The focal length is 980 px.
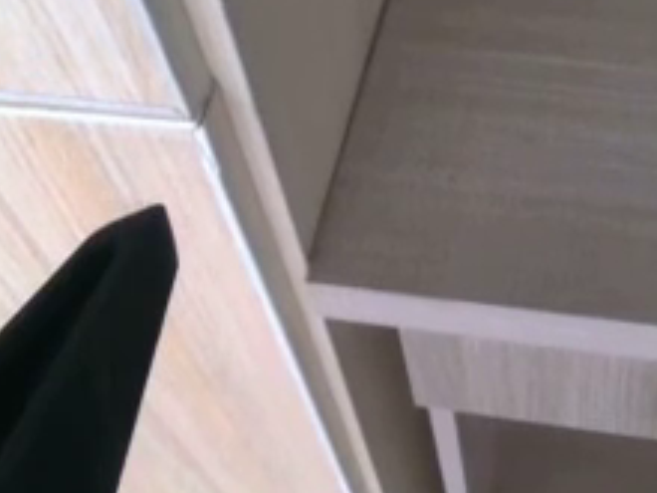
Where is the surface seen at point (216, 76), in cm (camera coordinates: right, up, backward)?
(-3.2, 5.0, -30.0)

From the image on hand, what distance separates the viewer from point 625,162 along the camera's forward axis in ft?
1.30

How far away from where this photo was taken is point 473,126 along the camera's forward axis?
0.42m

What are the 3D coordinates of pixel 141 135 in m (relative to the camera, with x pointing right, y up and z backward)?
(-0.055, 0.032, -0.306)

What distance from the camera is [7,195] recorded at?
0.35 metres

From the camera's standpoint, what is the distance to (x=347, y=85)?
420 mm

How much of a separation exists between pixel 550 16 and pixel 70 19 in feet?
0.82

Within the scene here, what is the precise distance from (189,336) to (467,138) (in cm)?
14.3

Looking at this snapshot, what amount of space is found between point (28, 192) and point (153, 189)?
49mm

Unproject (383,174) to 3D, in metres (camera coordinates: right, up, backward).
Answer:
(0.024, 0.029, -0.412)

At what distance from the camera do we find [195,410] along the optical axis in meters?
0.49

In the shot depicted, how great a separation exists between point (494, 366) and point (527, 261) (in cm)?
8.0

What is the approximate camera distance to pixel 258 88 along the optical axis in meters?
0.31

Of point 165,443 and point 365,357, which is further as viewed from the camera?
point 165,443

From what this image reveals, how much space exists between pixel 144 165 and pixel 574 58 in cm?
21.1

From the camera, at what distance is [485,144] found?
0.41 m

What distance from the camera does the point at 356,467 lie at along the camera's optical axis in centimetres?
56.2

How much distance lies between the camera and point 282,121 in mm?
340

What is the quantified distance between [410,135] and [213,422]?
0.18 meters
